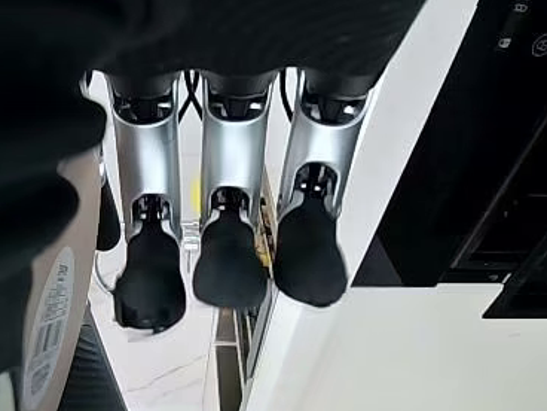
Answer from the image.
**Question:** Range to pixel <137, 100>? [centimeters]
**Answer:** 12.3 cm

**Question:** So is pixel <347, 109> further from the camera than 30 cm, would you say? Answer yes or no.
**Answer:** no

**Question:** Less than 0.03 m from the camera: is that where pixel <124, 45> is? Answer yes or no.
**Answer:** no

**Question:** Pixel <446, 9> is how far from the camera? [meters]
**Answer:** 0.327 m

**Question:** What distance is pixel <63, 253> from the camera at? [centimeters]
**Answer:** 8.4 cm

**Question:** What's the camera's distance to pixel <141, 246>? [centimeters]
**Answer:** 12.8 cm

